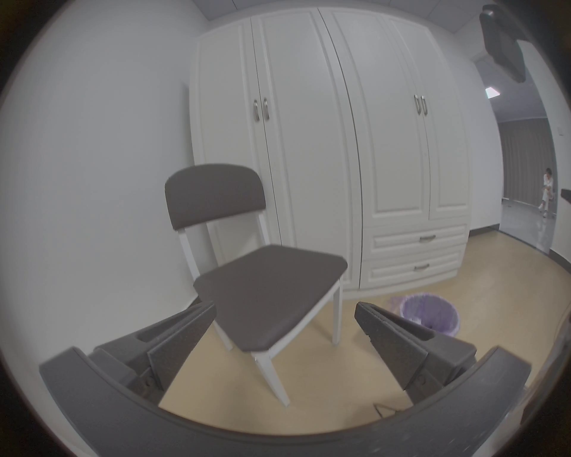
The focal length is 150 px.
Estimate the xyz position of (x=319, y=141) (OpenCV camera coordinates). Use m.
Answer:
(0.150, -0.378, 0.607)

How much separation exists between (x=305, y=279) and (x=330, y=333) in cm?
46.7

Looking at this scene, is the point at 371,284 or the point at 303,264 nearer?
the point at 303,264

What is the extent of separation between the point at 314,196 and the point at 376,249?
413mm

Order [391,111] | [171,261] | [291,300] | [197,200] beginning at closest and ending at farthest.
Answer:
1. [291,300]
2. [197,200]
3. [391,111]
4. [171,261]

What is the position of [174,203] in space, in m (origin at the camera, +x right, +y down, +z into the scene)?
(-0.341, -0.079, 0.412)

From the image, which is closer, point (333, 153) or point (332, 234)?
point (333, 153)

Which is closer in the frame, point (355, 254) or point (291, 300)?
point (291, 300)

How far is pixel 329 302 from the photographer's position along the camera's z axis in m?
0.837

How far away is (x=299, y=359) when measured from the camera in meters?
0.524

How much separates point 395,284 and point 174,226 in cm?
110.8

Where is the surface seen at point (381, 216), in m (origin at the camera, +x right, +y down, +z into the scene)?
(0.460, -0.061, 0.664)

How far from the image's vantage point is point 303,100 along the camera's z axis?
560 millimetres

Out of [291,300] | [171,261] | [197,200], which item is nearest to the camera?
[291,300]

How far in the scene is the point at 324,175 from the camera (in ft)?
2.125

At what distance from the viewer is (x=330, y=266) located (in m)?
0.430

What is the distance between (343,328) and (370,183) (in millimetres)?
699

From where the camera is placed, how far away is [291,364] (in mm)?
508

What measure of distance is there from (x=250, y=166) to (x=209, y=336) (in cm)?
89.3

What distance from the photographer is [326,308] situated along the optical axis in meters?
0.796

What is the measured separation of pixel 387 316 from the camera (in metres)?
0.065

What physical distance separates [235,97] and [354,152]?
2.038 feet

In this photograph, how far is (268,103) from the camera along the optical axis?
0.579 meters
